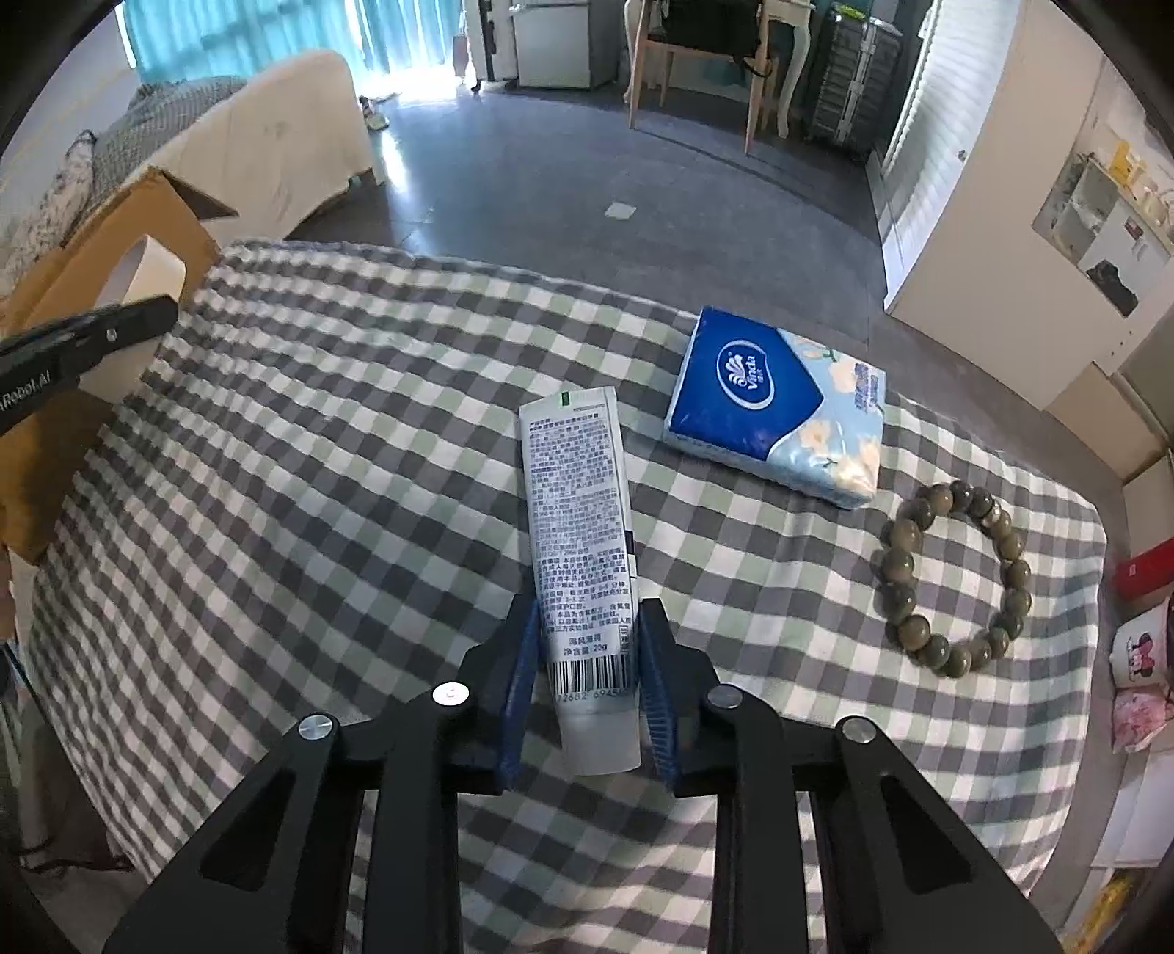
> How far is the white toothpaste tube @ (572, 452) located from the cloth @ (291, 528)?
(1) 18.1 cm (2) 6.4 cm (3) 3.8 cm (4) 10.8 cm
4
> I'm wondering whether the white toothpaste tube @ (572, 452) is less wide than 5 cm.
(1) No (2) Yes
2
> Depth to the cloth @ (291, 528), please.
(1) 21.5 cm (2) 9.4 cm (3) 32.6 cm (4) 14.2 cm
4
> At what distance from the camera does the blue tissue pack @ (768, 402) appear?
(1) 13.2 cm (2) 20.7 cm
1
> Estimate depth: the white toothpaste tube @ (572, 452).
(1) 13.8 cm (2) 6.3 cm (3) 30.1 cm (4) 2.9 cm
1
